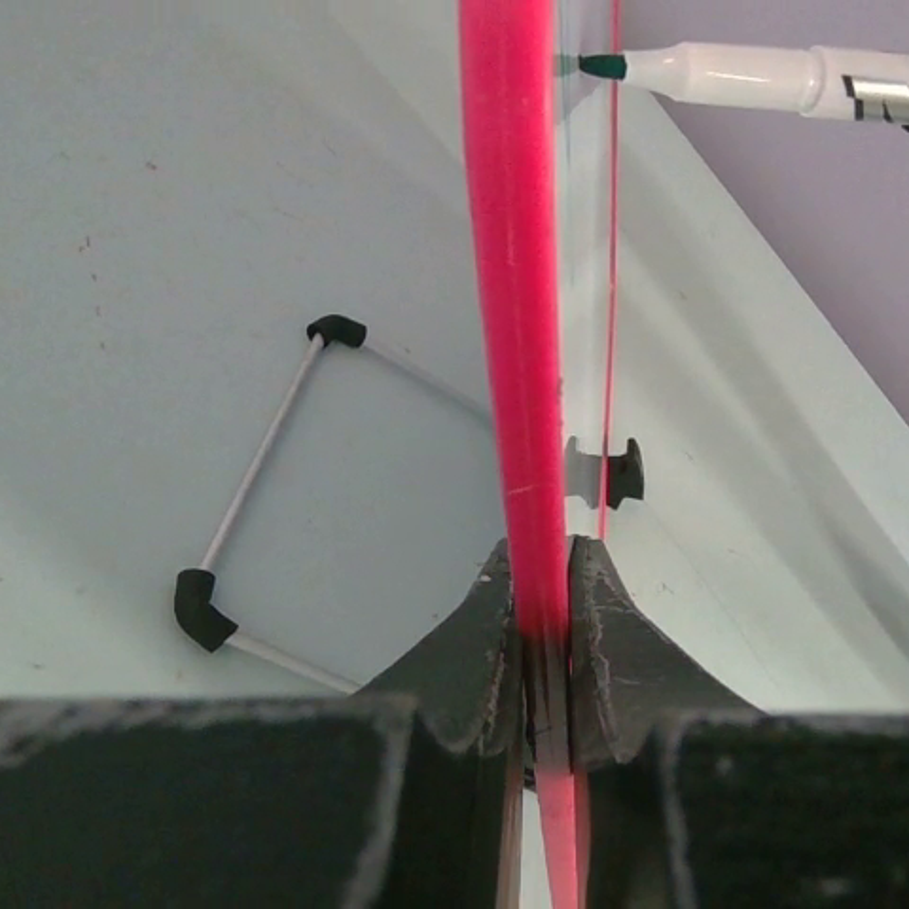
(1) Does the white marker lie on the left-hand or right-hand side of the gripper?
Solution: right
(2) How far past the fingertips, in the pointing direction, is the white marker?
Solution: 3.8 cm
